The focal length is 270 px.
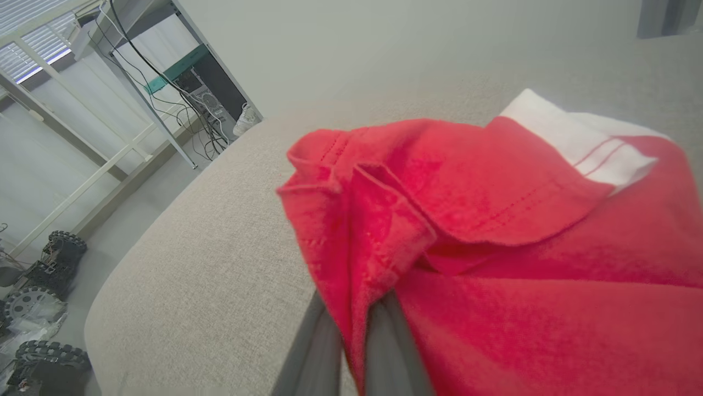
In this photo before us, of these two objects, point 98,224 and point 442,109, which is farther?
point 98,224

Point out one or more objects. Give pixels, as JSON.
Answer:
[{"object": "garment", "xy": [439, 220]}]

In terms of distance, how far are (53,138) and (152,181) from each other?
583 millimetres

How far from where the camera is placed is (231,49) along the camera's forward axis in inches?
31.33

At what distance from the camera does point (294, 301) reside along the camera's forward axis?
186 millimetres

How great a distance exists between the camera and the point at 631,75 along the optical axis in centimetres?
18.5

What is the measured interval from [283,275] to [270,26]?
736mm

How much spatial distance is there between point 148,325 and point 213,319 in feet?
0.335

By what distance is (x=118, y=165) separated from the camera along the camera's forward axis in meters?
1.823

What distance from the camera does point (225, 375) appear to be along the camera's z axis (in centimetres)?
18.1

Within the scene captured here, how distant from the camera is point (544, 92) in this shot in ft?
0.691

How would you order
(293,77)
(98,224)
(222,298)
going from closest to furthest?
(222,298)
(293,77)
(98,224)

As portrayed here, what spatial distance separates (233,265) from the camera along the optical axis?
24.6cm

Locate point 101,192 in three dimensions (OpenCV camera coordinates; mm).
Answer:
(-1668, -182, 1761)

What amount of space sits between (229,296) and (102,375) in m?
0.185

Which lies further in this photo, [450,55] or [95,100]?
[95,100]

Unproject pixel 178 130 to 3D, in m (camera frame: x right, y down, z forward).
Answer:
(-1.178, -0.607, 1.820)

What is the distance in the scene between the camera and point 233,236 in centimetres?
27.5
